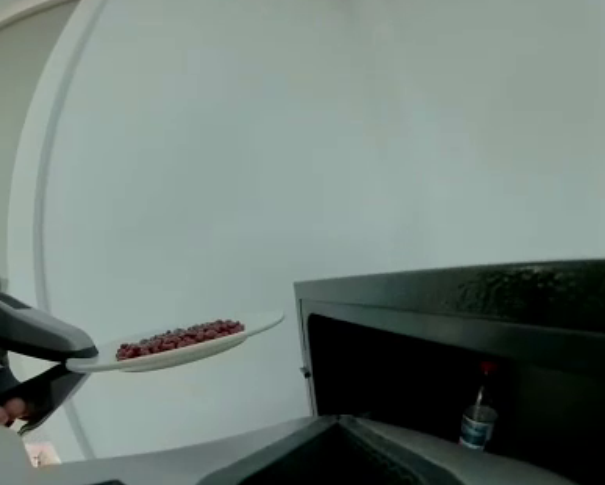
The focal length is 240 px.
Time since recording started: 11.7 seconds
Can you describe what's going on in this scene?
A dark gripper on the left is holding a white plate with a heap of small dark red pieces on it. To the right is an open black box or cabinet with a small clear bottle inside, and a plain pale wall fills the background.
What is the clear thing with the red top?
A small bottle
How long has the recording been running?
The recording has been running for 11.7 seconds.
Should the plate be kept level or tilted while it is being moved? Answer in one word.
Level
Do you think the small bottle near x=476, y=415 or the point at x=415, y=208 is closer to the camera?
small bottle near x=476, y=415
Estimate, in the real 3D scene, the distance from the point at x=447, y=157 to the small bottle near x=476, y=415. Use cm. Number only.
54.4
